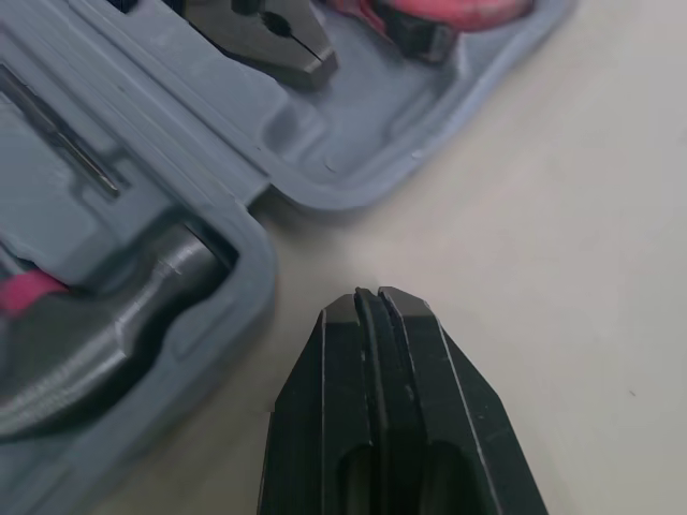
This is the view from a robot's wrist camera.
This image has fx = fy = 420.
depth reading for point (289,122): 10.3 centimeters.
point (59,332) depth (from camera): 8.3 centimeters.
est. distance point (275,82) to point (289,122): 1.0 centimeters.
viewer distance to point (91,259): 9.2 centimeters.
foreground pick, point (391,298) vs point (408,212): Point (391,298).
